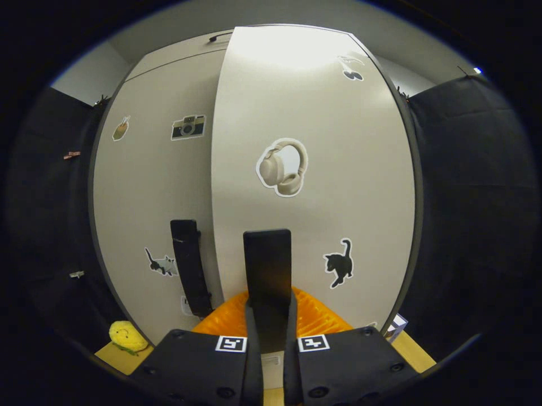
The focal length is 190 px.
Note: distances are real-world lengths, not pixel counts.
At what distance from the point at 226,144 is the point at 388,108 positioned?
19.7cm

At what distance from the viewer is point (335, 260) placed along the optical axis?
0.520ft

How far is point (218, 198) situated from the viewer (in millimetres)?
140

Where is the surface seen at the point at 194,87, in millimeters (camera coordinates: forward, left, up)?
(196, 112, 195)

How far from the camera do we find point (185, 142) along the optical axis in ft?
0.643

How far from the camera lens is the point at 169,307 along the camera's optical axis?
20.0 centimetres

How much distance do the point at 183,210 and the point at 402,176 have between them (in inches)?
10.14

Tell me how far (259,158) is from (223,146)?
0.106 ft

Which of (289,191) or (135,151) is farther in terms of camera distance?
(135,151)

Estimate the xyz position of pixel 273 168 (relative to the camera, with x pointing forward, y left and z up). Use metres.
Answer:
(0.146, -0.002, 0.032)

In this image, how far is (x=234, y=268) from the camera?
0.461 feet

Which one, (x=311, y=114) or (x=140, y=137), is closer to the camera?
(x=311, y=114)

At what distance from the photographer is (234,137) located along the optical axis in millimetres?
141

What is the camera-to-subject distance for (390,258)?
0.167 meters

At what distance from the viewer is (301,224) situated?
151mm

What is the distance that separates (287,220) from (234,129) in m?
0.099

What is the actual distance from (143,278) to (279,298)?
0.224 metres

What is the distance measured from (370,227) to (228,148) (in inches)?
6.32

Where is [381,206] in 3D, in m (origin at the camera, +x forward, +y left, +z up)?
(0.163, -0.115, -0.004)

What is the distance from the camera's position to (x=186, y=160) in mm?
197

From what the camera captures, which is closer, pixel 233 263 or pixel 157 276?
pixel 233 263
